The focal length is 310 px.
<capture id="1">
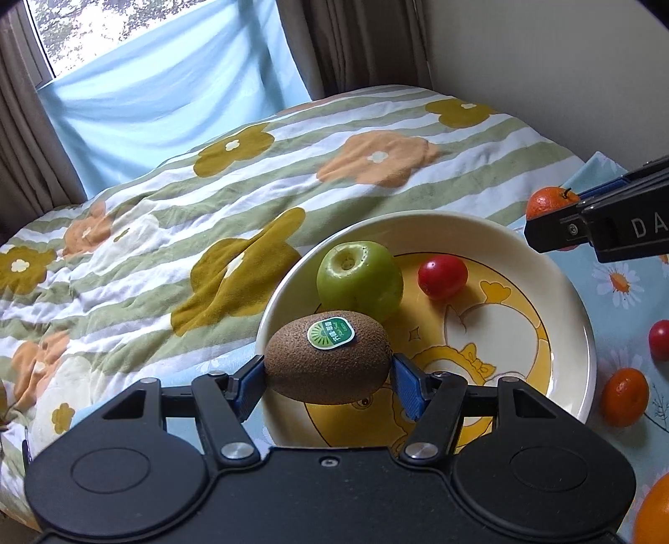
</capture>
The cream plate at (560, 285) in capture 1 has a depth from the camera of 15.7 cm.
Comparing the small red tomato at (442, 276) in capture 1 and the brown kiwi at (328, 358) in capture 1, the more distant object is the small red tomato.
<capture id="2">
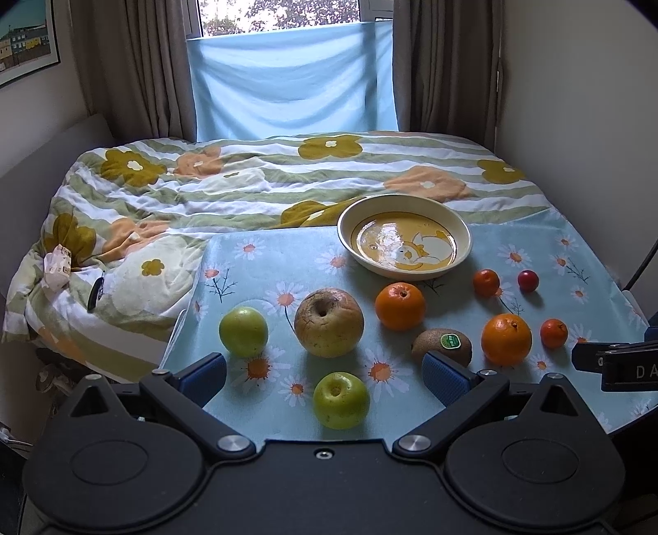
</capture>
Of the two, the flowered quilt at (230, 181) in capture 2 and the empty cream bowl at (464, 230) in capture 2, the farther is the flowered quilt.
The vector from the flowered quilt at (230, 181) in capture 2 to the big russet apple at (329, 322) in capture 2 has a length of 93.5 cm.
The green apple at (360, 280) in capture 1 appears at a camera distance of 17.1 cm.
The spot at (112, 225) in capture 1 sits 77.9 cm from the camera.
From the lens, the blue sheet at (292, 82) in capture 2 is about 137.7 cm away.
